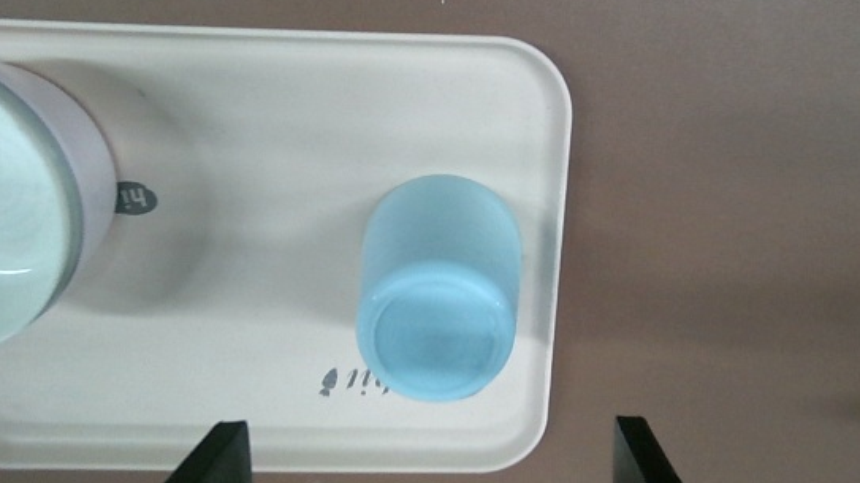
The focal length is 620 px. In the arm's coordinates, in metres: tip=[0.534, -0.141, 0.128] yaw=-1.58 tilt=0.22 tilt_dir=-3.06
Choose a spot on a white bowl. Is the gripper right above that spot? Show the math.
White bowl: at (37, 163)
Where the gripper would land: (440, 336)
Gap right in the picture ≈ -0.143 m
Gap up in the picture ≈ 0.058 m
Picture right, in the arm's axes = (cos(yaw), sin(yaw)) = (cos(-1.58), sin(-1.58)) = (-0.009, -1.000)
Picture up, in the arm's axes = (-sin(yaw), cos(yaw)) = (1.000, -0.009)
Move = gap right × picture right + gap up × picture up = -0.143 × (-0.009, -1.000) + 0.058 × (1.000, -0.009) = (0.059, 0.142) m
Target = tip + move = (0.534, -0.141) + (0.059, 0.142) = (0.593, 0.001) m
Distance to move = √(0.059² + 0.142²) = 0.154 m
Lined up (within 0.02 m)? 0.154 ≥ 0.02, so no
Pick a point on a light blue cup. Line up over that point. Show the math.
Light blue cup: at (442, 243)
Where the gripper would land: (440, 336)
Gap right in the picture ≈ 0.001 m
Gap up in the picture ≈ 0.025 m
Picture right, in the arm's axes = (cos(yaw), sin(yaw)) = (cos(-1.58), sin(-1.58)) = (-0.009, -1.000)
Picture up, in the arm's axes = (-sin(yaw), cos(yaw)) = (1.000, -0.009)
Move = gap right × picture right + gap up × picture up = 0.001 × (-0.009, -1.000) + 0.025 × (1.000, -0.009) = (0.025, -0.001) m
Target = tip + move = (0.534, -0.141) + (0.025, -0.001) = (0.559, -0.142) m
Distance to move = √(0.025² + (-0.001)²) = 0.025 m
Lined up before moving (within 0.02 m)? 0.025 ≥ 0.02, so no
